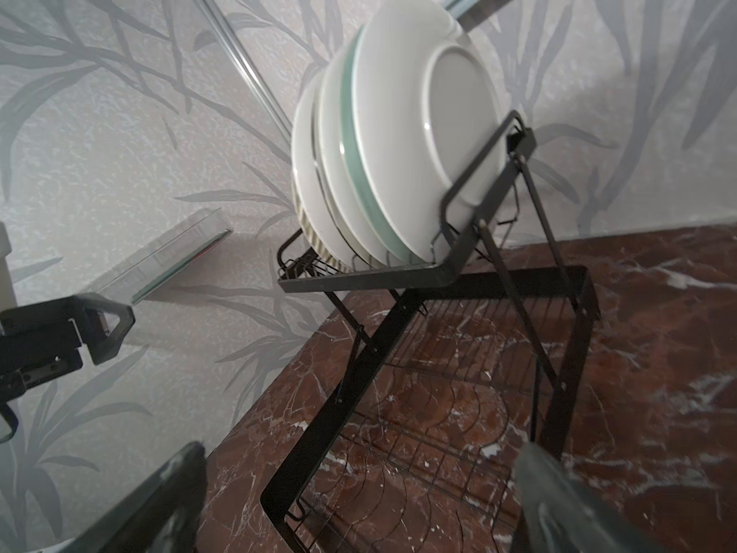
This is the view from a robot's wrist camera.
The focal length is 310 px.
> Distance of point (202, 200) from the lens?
75.2 cm
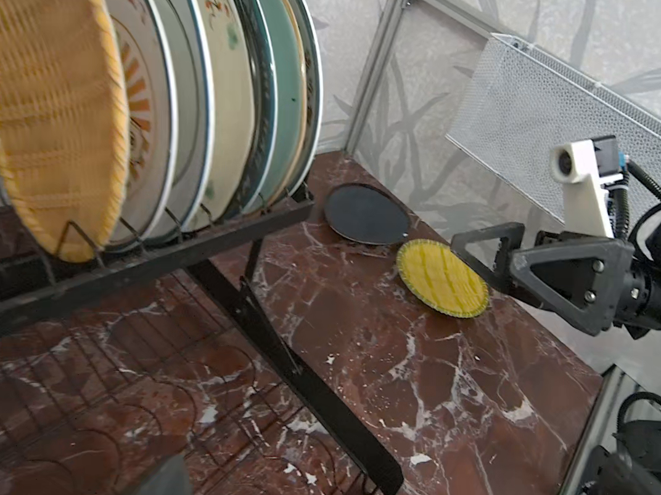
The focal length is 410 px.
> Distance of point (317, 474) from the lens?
44.6 cm
